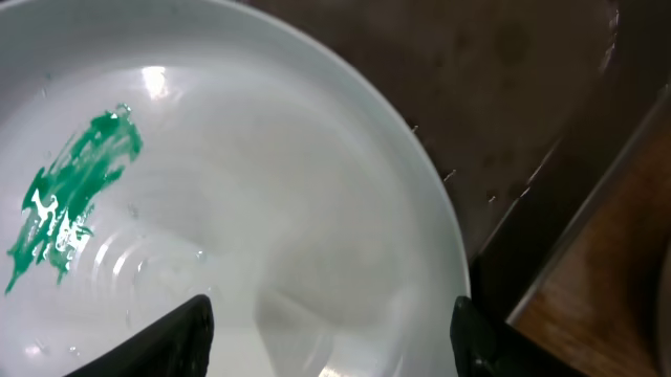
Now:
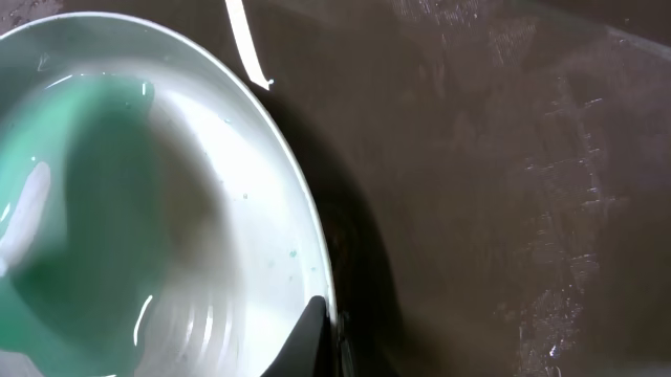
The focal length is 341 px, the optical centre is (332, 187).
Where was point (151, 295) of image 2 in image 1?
out of view
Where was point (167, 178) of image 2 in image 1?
out of view
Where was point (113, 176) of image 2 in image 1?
out of view
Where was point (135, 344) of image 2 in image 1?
out of view
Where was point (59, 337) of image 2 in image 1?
out of view
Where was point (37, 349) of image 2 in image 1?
out of view
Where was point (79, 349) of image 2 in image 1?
out of view
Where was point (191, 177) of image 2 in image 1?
out of view
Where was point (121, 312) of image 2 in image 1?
out of view
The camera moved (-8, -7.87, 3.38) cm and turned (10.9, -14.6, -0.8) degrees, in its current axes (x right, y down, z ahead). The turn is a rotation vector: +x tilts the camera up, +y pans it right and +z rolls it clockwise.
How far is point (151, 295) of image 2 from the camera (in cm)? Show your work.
In image 1: out of view, so can't triangulate
Depth ≈ 11.6 cm
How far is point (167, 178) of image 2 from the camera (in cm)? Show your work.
In image 1: out of view, so can't triangulate
Depth ≈ 11.5 cm
